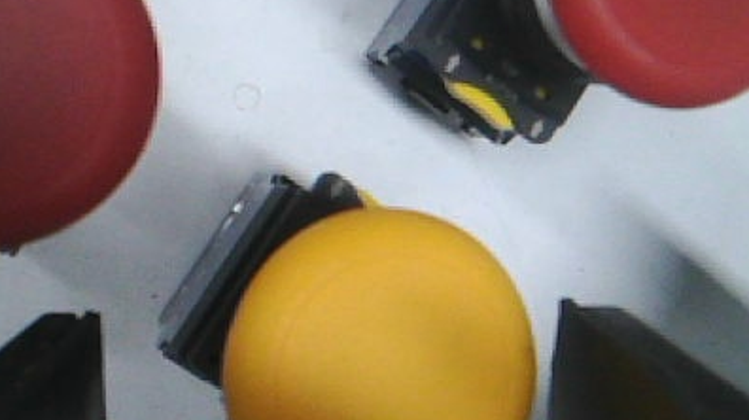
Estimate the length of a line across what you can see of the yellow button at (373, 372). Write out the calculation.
Physical size ≈ 3.7 cm
Edge pixels: (224, 372), (534, 372)
Size in pixels = 534 − 224 = 310 px
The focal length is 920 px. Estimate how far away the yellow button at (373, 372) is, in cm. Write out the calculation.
Depth = focal length × physical size ÷ size in pixels = 920 × 3.7 ÷ 310 = 11.0 cm
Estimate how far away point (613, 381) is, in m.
0.106
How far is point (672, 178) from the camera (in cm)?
20.4
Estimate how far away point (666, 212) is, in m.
0.203
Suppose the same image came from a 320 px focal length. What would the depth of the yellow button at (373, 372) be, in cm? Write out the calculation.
Depth = focal length × physical size ÷ size in pixels = 320 × 3.7 ÷ 310 = 3.8 cm
